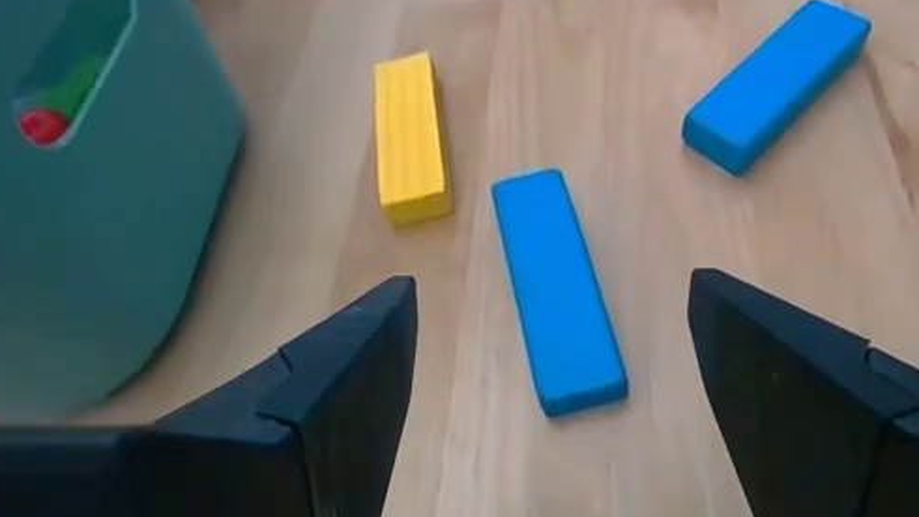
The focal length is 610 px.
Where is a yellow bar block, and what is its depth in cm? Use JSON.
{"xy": [412, 152], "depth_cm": 21.9}
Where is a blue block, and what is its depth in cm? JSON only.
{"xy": [753, 105], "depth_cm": 20.0}
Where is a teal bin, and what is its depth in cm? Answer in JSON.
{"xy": [45, 236], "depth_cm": 15.3}
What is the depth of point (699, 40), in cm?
24.1
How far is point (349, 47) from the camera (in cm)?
27.9
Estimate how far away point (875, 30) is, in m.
0.226
